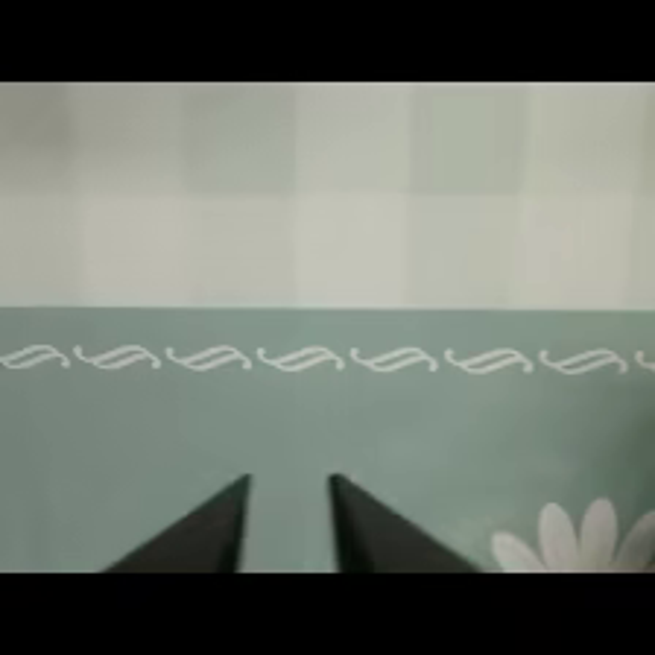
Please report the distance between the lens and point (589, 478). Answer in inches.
About 10.6 inches.
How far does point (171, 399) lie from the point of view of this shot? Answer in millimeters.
Around 270 millimeters.
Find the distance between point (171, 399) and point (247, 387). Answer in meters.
Roughly 0.031 meters.
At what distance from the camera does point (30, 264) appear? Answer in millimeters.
It's about 261 millimeters away.
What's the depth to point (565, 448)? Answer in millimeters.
That's 267 millimeters.
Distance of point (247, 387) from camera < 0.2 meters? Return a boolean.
false
